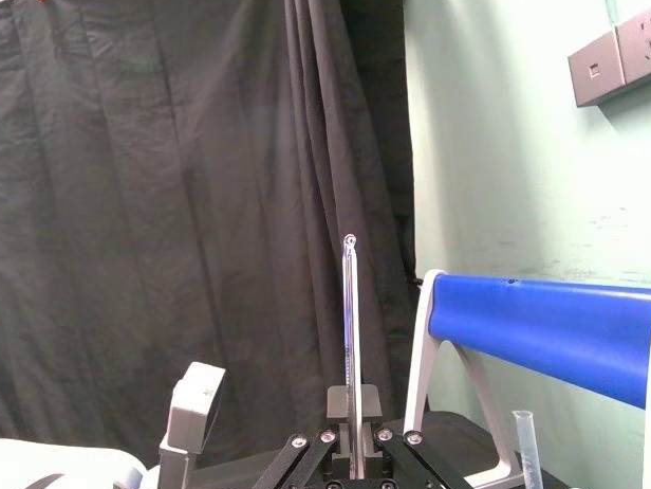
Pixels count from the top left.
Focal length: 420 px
### Along the viewing direction, how far away is the spot at (575, 20)? Give it in centimeters. Answer in a sentence.
I'd say 68.8 cm.

### Check whether the spot at (392, 266) lies at a greater depth than the spot at (224, 318).
no

### Estimate how far from the lens the spot at (445, 92) is. Give it in centimeters. Answer in a sentence.
It's about 108.9 cm away.

